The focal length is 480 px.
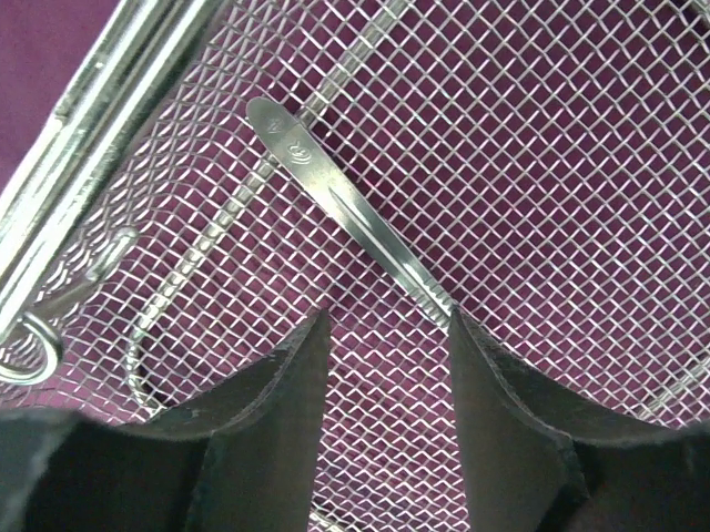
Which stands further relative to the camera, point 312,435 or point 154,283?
point 154,283

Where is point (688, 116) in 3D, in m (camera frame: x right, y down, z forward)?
(0.097, -0.044, 0.131)

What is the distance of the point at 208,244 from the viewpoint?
0.504ft

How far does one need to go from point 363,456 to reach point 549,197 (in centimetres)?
11.3

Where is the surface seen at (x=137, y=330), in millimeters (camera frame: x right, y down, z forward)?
(-72, 22, 164)

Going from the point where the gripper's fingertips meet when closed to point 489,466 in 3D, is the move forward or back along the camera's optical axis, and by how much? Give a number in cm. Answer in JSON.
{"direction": "back", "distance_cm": 7.2}

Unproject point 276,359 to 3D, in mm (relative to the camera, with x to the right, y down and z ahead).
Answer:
(-16, 20, 104)

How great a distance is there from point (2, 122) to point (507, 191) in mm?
148

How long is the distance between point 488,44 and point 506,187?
0.133 ft

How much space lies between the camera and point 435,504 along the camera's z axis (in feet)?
0.605

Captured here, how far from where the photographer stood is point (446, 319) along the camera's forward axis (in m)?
0.157

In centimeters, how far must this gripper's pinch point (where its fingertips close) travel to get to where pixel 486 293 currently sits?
3.4

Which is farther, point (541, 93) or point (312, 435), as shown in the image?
point (541, 93)

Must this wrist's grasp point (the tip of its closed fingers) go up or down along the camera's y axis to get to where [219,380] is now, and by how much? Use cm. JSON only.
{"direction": "down", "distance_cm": 2.3}

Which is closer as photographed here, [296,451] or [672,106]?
[296,451]

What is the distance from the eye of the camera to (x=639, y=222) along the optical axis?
143mm

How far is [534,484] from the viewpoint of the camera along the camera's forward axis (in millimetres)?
54

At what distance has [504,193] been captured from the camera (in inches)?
5.57

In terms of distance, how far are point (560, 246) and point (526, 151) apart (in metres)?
0.033

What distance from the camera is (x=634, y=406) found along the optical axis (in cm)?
16.5

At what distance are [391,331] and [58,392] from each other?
0.388 feet

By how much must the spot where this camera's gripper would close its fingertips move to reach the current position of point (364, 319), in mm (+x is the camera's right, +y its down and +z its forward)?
(-7, 1, 10)

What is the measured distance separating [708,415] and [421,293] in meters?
0.119

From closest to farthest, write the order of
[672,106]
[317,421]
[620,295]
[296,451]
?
[296,451]
[317,421]
[672,106]
[620,295]

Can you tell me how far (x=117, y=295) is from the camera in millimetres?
160

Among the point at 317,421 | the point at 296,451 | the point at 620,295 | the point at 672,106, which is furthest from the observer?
the point at 620,295

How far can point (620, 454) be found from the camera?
0.039 meters
